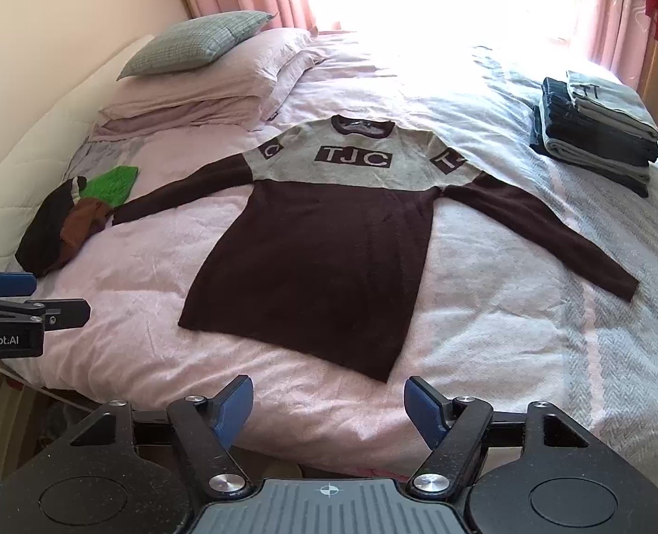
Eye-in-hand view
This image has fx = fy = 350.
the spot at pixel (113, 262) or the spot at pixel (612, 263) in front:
spot at pixel (612, 263)
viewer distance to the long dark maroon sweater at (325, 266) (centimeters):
55.6
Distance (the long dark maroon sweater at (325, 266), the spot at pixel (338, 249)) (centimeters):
3.8
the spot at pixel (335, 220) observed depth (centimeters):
61.7
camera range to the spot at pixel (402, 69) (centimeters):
98.7
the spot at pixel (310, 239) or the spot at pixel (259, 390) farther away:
spot at pixel (310, 239)
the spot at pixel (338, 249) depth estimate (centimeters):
57.3
